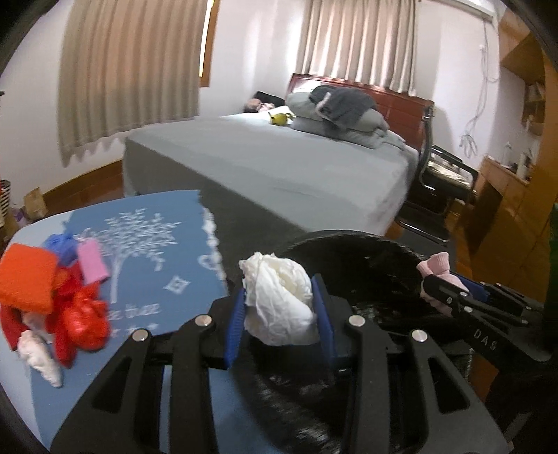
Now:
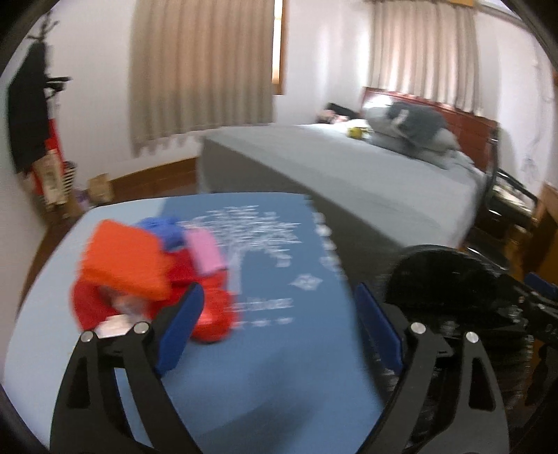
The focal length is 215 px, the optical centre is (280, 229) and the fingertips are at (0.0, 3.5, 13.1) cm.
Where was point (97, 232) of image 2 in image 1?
[5, 257]
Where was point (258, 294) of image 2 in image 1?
[134, 301]
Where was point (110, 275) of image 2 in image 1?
[9, 296]
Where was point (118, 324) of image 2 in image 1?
[27, 338]
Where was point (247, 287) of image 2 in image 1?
[123, 295]
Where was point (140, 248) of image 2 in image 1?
[38, 267]
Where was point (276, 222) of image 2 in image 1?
[159, 224]
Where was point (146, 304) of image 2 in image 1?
[45, 319]
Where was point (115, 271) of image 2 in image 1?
[14, 291]
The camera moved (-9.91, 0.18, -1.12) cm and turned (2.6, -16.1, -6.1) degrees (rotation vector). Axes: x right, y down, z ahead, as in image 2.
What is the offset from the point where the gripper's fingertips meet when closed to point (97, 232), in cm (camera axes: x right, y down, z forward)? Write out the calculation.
In image 1: (5, 257)
Lens distortion: too large to triangulate
Estimated depth: about 17.1 cm
Right of the camera: about -20.2 cm
Down from the camera: about 0.3 cm
Offset = (right, down, depth) - fingertips = (-20.2, 0.3, 17.1) - (0.0, 3.5, 13.1) = (-20.2, -3.2, 4.0) cm
Would closing now pinch that exact spot? no
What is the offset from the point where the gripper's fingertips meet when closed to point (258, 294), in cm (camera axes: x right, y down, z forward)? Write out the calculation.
In image 1: (134, 301)
Lens distortion: too large to triangulate
Estimated depth: about 25.9 cm
Right of the camera: about -2.8 cm
Down from the camera: about 8.1 cm
Offset = (right, down, depth) - fingertips = (-2.8, 8.1, 25.9) - (0.0, 3.5, 13.1) = (-2.8, 4.6, 12.8) cm
Would closing now pinch that exact spot? no
